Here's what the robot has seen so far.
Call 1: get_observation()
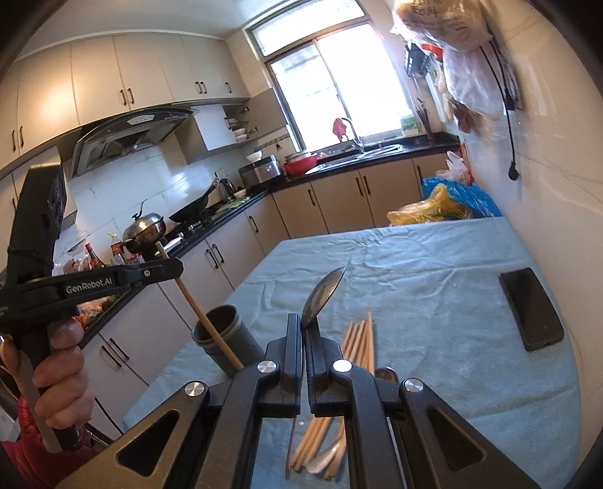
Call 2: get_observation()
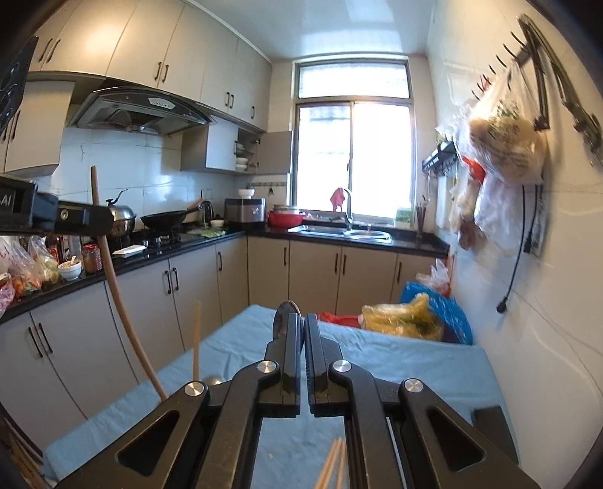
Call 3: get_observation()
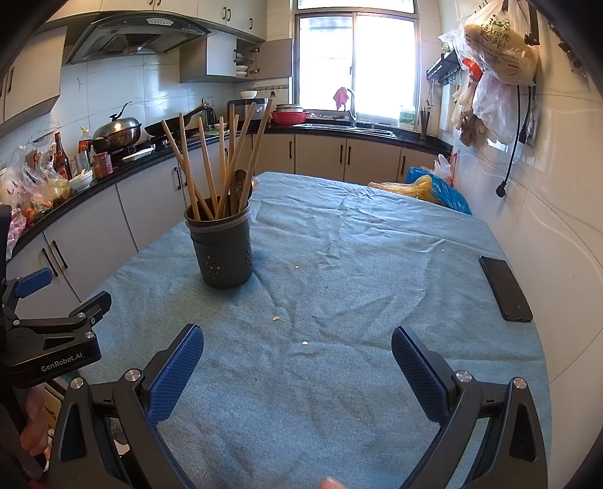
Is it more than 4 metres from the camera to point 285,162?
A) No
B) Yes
A
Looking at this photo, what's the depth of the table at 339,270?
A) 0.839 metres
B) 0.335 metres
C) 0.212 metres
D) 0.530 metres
B
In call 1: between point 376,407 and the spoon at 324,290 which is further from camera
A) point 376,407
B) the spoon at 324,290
B
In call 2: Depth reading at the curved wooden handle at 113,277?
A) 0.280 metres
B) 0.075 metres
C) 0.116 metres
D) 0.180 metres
C
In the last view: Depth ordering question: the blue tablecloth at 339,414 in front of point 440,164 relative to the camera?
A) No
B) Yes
B
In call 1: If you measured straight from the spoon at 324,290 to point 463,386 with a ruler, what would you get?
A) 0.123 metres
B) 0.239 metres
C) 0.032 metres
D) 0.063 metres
B
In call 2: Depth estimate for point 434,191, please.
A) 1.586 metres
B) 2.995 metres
A
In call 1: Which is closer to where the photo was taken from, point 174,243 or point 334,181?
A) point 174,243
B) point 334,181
A
